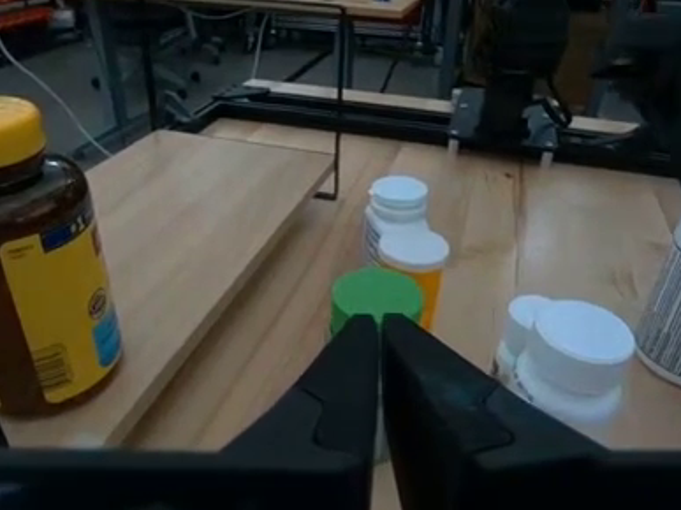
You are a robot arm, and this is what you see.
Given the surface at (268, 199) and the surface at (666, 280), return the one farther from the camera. The surface at (268, 199), I'd say.
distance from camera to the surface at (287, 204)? About 45.9 cm from the camera.
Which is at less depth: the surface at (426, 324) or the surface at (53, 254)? The surface at (53, 254) is nearer.
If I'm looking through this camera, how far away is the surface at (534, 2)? Maybe 58.1 cm.
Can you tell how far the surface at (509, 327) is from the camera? Maybe 31.1 cm.
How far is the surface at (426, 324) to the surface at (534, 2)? They're about 38.7 cm apart.
